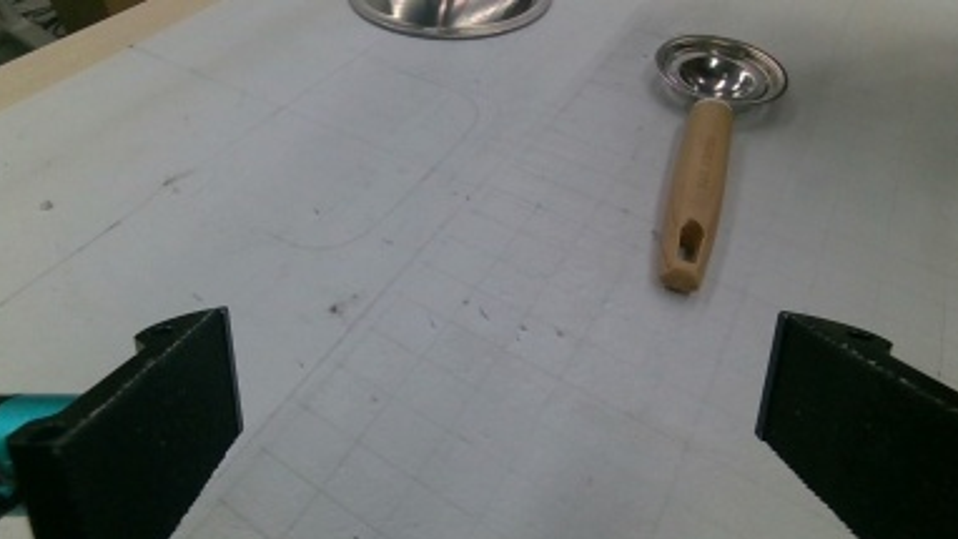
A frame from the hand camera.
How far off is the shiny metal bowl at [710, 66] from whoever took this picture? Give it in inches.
Somewhere near 12.7in.
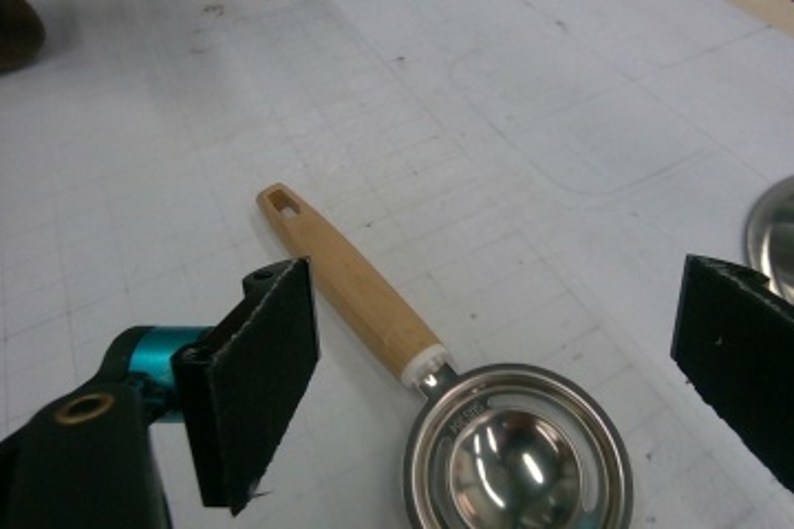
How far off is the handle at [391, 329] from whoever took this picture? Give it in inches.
Somewhere near 6.8in.
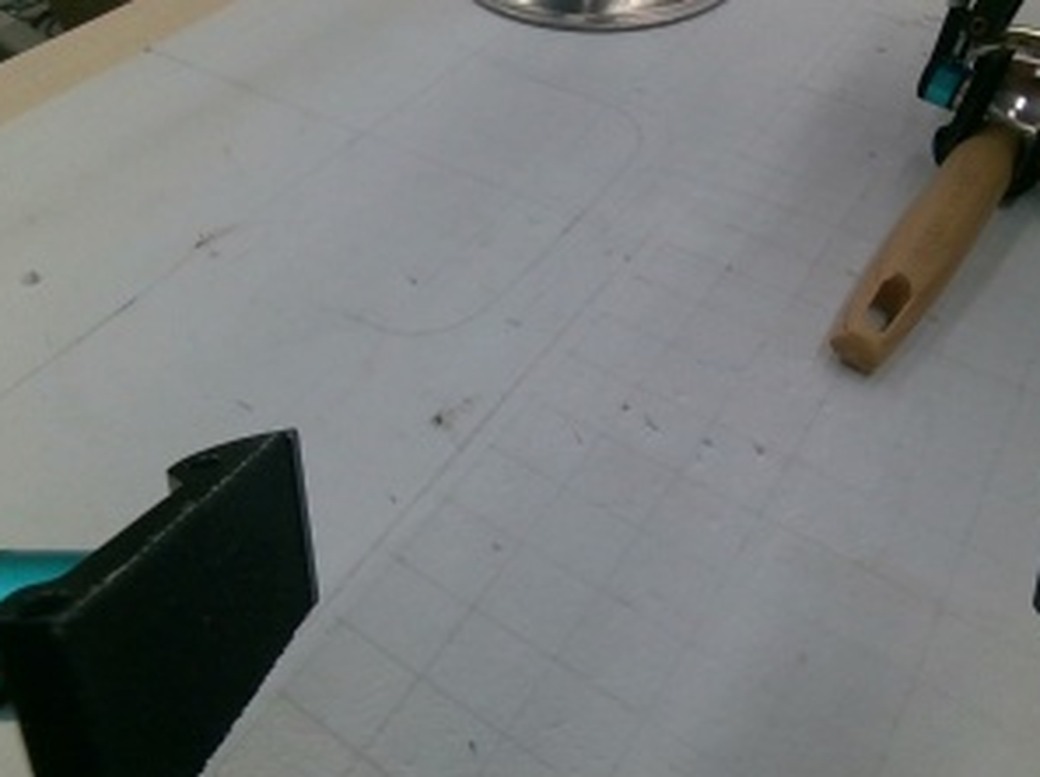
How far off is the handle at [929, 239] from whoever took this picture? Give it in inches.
Somewhere near 9.4in.
